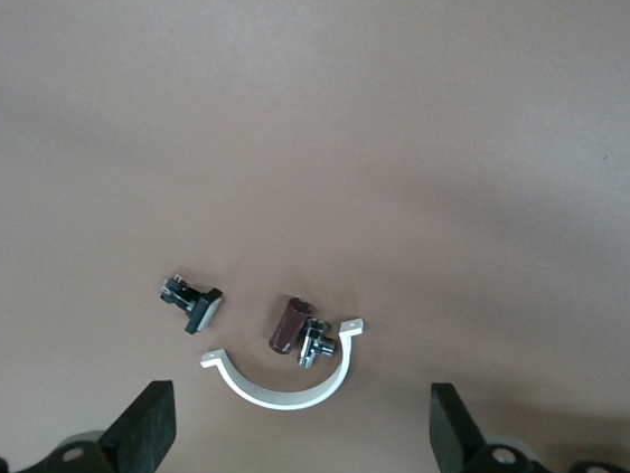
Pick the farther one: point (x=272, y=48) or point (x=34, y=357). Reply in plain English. Point (x=34, y=357).
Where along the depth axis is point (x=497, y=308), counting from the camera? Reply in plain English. About 48.5 centimeters from the camera.
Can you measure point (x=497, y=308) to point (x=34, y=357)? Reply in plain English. About 58.5 centimeters.
